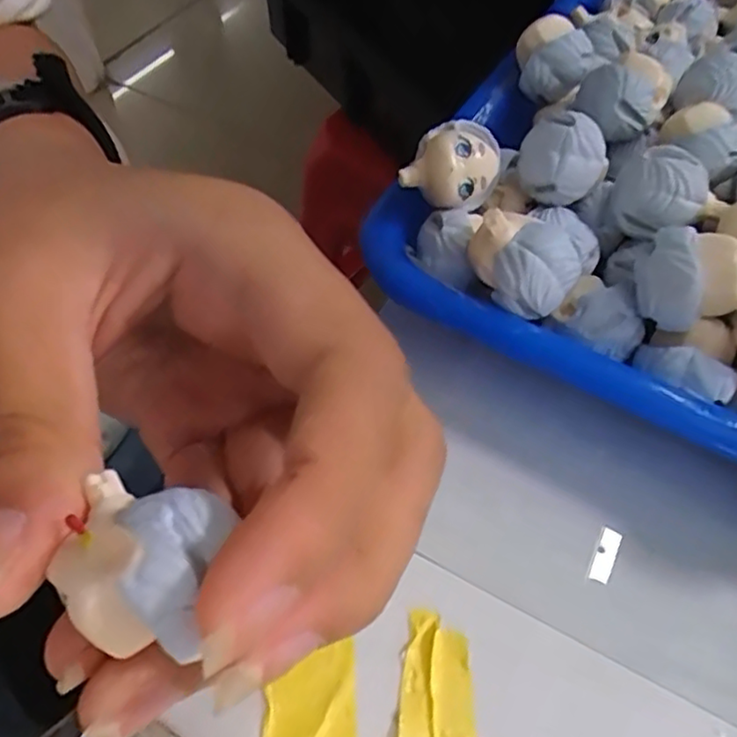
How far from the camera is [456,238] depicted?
0.173 meters

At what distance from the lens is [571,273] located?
0.158 meters

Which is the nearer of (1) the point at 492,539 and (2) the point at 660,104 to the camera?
(1) the point at 492,539

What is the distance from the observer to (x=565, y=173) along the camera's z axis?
0.174 m

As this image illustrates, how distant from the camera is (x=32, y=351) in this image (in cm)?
10.2

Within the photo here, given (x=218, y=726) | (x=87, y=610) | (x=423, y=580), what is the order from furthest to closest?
1. (x=423, y=580)
2. (x=218, y=726)
3. (x=87, y=610)

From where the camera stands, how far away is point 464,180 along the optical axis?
168mm

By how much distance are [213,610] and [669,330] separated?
0.430ft

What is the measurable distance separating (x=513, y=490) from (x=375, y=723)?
2.60 inches

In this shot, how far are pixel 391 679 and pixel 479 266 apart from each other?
0.328 feet

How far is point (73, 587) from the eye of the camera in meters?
0.086

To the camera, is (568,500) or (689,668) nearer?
(689,668)

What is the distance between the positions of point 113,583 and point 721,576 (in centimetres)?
14.3

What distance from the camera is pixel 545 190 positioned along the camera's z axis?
0.177 meters

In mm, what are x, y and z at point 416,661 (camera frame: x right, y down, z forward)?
(11, 65, 144)

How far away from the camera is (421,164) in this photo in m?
0.174

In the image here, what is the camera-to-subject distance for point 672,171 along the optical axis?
6.57 inches

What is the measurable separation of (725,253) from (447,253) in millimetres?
67

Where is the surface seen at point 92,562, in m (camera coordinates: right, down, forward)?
(-0.036, 0.025, 0.084)

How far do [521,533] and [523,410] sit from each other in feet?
0.106

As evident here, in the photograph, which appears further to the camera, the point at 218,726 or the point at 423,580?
the point at 423,580

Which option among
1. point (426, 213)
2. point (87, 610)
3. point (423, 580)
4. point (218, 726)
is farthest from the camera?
point (426, 213)

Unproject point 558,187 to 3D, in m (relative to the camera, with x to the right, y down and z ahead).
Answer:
(0.051, -0.049, 0.174)
